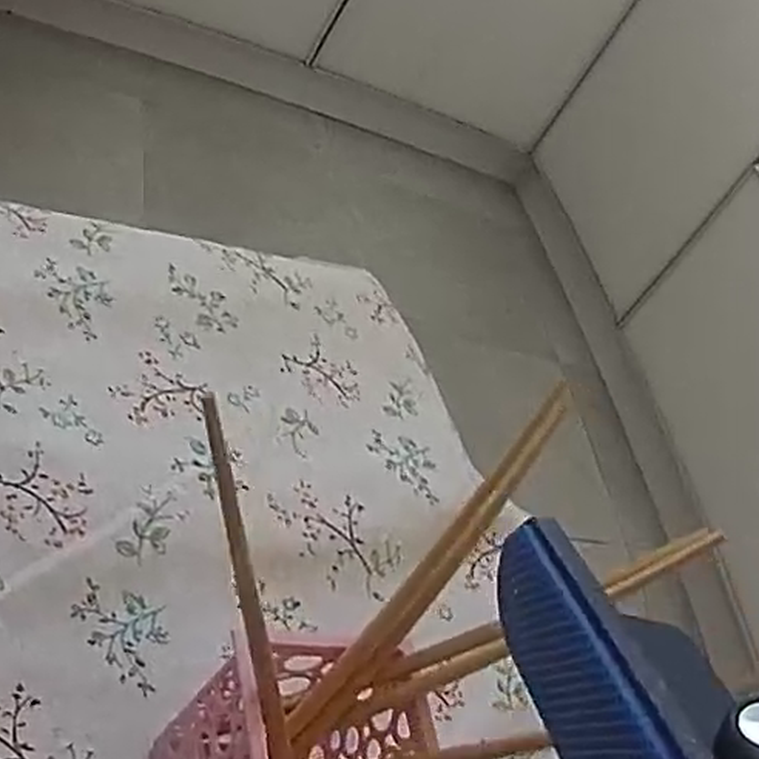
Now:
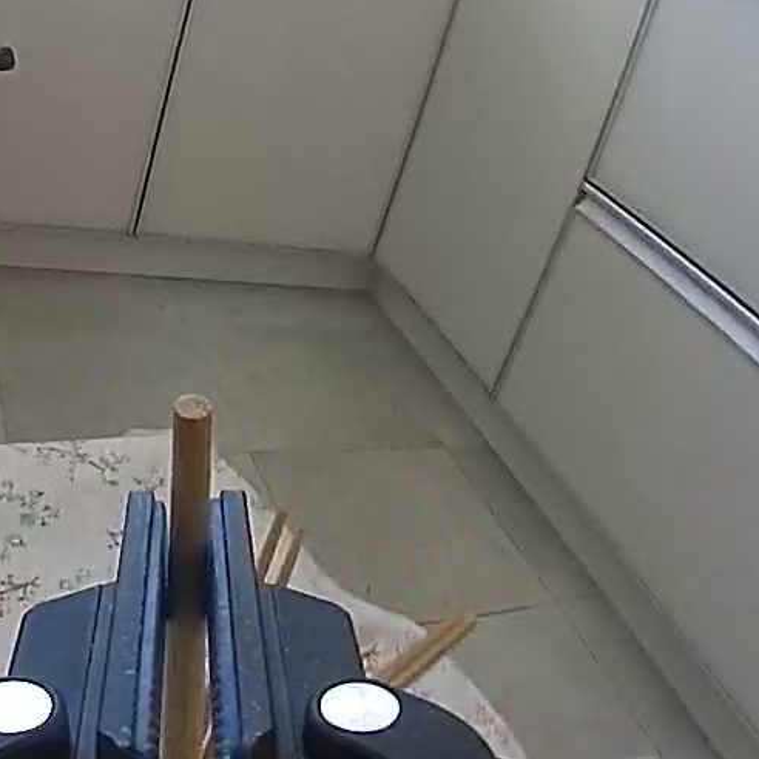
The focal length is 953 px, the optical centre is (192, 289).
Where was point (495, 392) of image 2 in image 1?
[623, 323]
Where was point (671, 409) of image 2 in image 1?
out of view
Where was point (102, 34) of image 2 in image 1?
out of view
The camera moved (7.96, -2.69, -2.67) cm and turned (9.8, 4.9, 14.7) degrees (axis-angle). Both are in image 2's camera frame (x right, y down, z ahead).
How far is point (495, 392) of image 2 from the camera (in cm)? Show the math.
In image 1: (623, 323)
Lens distortion: too large to triangulate
Estimated depth ~ 122.0 cm
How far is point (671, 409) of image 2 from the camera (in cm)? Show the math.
In image 1: out of view, so can't triangulate
Estimated depth ~ 92.5 cm
